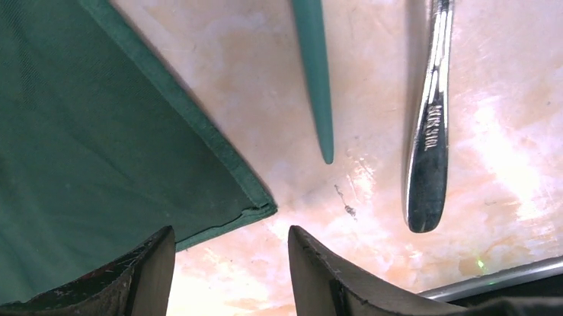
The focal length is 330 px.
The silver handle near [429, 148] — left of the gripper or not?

No

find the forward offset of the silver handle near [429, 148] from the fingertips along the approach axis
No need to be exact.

11 millimetres

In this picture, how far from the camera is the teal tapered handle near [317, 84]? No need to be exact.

116 millimetres

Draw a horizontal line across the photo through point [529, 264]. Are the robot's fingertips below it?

No

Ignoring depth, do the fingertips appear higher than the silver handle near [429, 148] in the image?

No

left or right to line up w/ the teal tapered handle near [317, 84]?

Right

